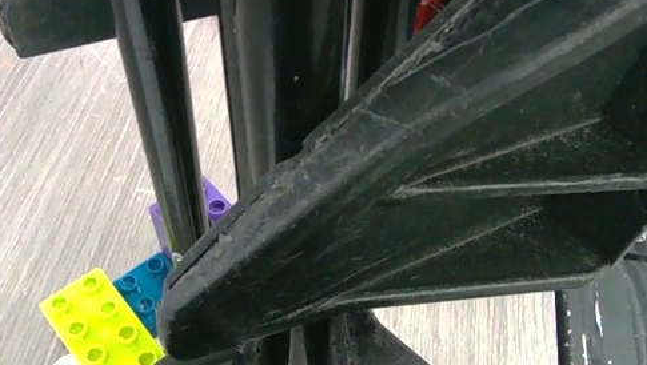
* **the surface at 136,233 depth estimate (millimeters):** 357
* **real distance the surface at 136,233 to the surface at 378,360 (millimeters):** 298
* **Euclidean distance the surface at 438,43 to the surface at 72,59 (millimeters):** 442
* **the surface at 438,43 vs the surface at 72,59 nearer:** surface at 438,43
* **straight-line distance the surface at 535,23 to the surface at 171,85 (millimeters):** 56
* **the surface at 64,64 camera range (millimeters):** 445
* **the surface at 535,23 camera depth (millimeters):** 64
